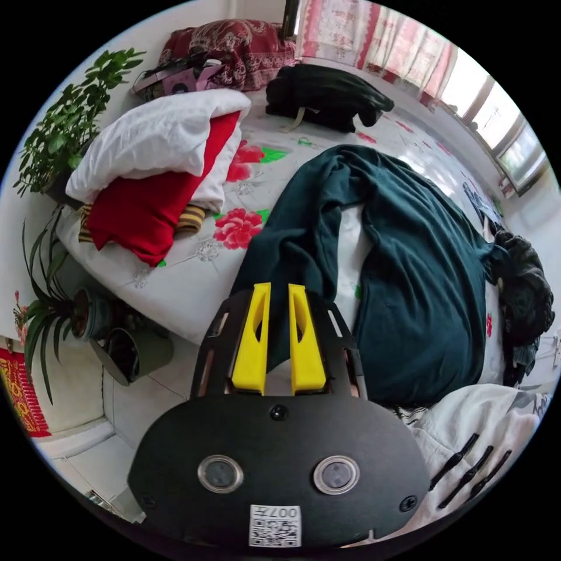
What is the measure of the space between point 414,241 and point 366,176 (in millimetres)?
175

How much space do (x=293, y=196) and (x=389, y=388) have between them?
0.384 metres

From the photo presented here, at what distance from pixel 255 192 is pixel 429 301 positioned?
40.9cm

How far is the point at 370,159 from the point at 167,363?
154.5cm

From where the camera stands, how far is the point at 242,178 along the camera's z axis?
0.961ft

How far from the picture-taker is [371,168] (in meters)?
0.309

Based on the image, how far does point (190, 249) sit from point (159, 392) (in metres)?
1.343

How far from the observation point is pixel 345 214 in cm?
29.1

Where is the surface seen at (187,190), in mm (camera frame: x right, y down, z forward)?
(-148, -148, 207)

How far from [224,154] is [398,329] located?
455 mm

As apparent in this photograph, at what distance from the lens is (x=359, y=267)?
10.29 inches

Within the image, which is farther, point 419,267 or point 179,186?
point 419,267

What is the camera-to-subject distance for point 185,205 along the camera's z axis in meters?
0.218

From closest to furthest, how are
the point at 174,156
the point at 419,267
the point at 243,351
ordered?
the point at 243,351 → the point at 174,156 → the point at 419,267

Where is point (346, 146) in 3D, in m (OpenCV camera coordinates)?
(0.170, -0.369, 0.326)

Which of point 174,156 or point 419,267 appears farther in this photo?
point 419,267

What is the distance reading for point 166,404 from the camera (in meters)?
0.856

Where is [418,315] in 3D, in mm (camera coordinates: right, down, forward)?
(252, 56, 239)

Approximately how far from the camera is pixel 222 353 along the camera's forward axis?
0.231 ft

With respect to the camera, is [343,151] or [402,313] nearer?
[402,313]

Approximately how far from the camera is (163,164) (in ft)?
0.443

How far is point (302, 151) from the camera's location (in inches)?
13.21

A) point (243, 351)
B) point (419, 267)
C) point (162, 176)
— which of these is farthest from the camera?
point (419, 267)
